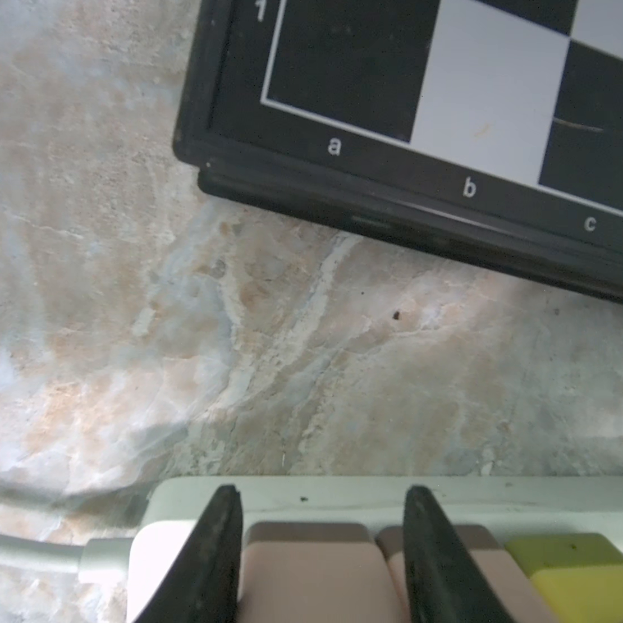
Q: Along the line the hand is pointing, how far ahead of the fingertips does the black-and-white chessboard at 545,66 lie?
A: The black-and-white chessboard at 545,66 is 54 mm ahead.
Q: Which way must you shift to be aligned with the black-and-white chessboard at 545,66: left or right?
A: Right.
